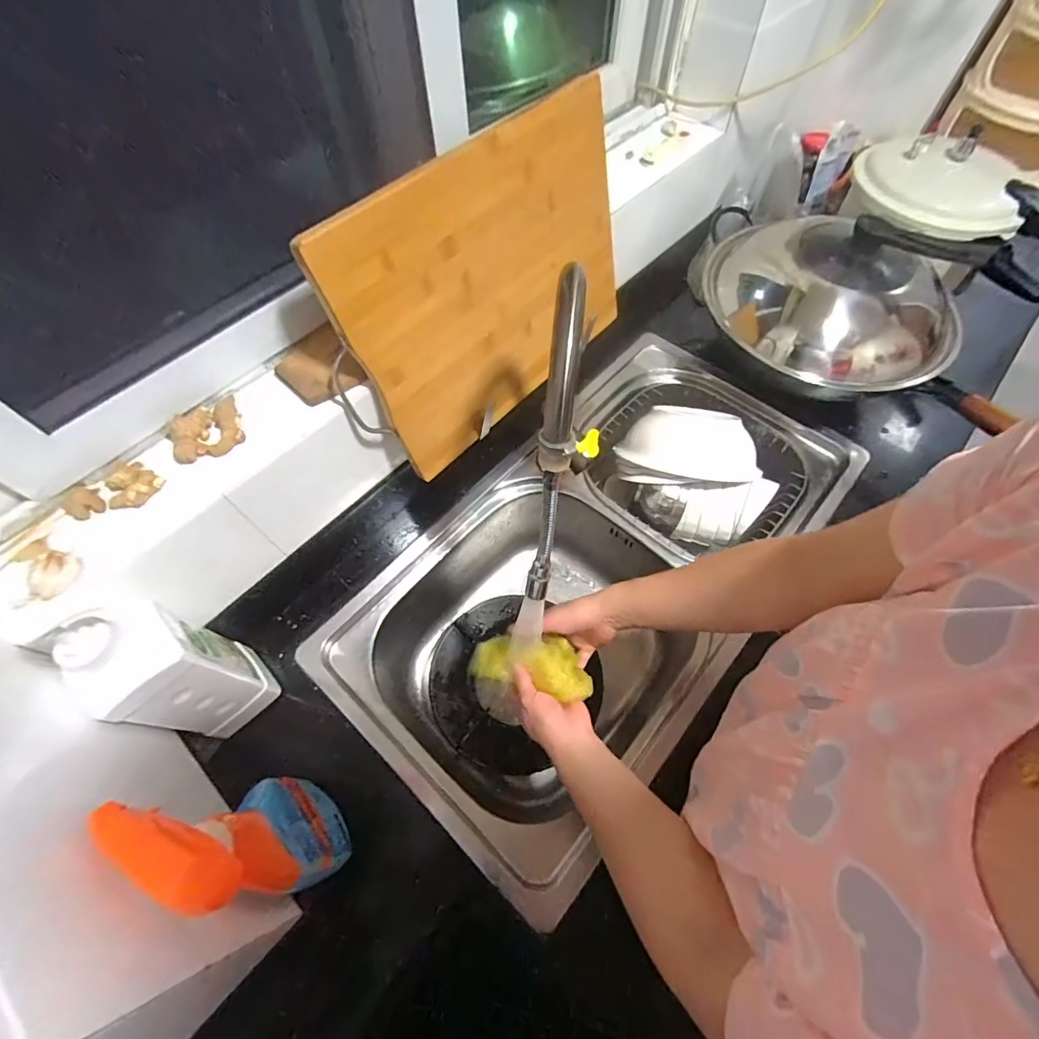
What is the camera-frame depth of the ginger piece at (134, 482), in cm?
43.9
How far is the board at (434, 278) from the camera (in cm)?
56.3
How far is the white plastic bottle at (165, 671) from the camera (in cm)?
45.5
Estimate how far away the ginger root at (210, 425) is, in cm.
46.9
